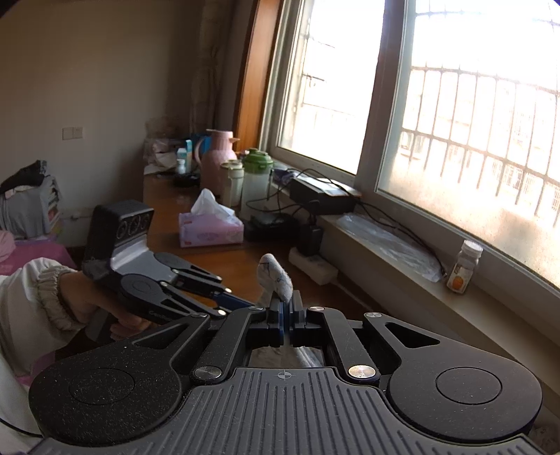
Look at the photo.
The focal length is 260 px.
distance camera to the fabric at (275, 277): 12.5 cm
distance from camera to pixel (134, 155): 154.0 cm
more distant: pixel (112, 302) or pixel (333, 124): Pixel (333, 124)
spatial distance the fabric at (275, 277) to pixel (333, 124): 83.6 cm
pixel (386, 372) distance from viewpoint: 6.5 cm
